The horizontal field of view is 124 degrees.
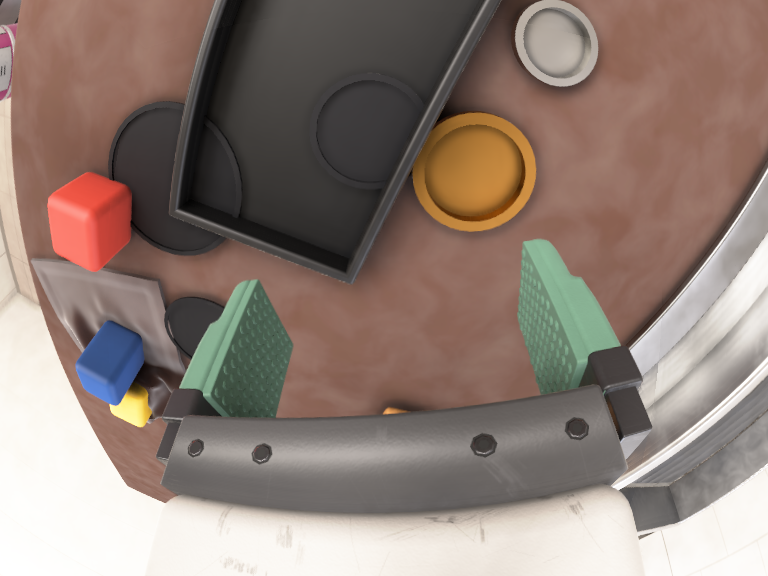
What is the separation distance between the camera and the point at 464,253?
24.0 cm

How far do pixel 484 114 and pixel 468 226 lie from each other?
72 mm

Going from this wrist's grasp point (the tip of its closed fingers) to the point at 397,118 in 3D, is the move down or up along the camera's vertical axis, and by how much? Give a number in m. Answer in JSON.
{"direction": "up", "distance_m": 0.100}

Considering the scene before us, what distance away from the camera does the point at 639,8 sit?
0.414 ft

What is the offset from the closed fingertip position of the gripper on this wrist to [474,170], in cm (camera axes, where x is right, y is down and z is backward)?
(5.2, -7.6, -7.3)

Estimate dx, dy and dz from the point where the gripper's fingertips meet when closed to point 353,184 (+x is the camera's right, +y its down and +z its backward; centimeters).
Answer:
(-2.2, -6.7, -7.6)

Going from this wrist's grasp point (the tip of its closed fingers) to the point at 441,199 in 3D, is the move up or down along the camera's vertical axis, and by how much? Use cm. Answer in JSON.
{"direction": "up", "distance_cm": 6.0}

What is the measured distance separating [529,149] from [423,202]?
0.238 ft

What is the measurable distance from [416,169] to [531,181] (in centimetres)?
7.1

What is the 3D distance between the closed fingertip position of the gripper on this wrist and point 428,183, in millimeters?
108

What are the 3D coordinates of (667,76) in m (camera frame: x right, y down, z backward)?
(0.185, -0.138, -0.148)

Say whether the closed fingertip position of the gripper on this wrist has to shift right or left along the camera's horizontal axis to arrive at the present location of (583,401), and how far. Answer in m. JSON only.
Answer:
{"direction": "right", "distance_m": 0.035}

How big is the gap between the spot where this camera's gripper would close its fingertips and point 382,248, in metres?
0.114

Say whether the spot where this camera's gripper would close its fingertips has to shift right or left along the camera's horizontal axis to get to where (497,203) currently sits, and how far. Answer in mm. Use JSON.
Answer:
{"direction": "right", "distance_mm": 70}

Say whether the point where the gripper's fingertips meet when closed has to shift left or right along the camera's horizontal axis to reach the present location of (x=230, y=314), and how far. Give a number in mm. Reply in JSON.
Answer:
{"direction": "left", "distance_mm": 55}

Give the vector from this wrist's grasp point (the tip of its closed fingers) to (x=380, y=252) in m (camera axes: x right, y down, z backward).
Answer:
(-0.006, -0.029, -0.111)

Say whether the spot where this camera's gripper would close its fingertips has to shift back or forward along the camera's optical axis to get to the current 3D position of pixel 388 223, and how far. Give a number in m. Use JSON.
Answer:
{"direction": "forward", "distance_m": 0.098}

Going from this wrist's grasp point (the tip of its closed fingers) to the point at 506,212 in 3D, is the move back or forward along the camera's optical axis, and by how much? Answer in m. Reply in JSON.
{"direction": "forward", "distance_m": 0.080}

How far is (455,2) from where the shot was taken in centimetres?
14.2

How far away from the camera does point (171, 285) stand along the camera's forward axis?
10.57 inches
